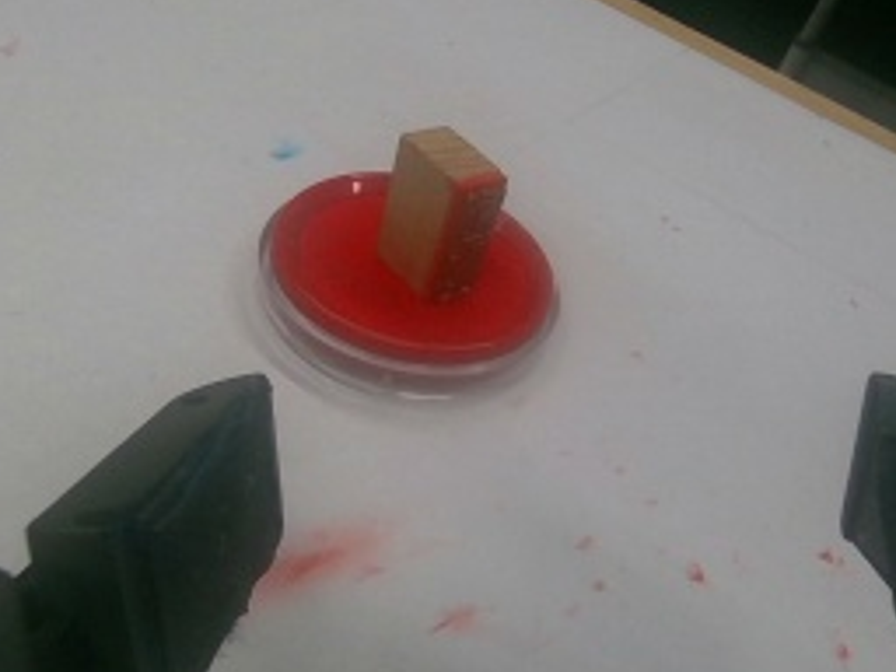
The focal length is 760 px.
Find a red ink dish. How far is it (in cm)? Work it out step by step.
Pixel: (404, 344)
Endpoints: (265, 244), (540, 336)
Size in pixels = √((540 - 265)² + (336 - 244)²) = 290 px
Real size ≈ 7.3 cm
Distance = focal length × real size / size in pixels = 760 × 7.3 / 290 = 19.1 cm
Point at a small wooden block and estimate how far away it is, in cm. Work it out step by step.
Pixel: (446, 201)
Endpoints: (416, 288), (461, 137)
Size in pixels = √((461 - 416)² + (288 - 137)²) = 158 px
Real size ≈ 3.8 cm
Distance = focal length × real size / size in pixels = 760 × 3.8 / 158 = 18.3 cm
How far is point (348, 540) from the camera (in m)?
0.158
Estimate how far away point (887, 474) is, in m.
0.088
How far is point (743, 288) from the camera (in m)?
0.266
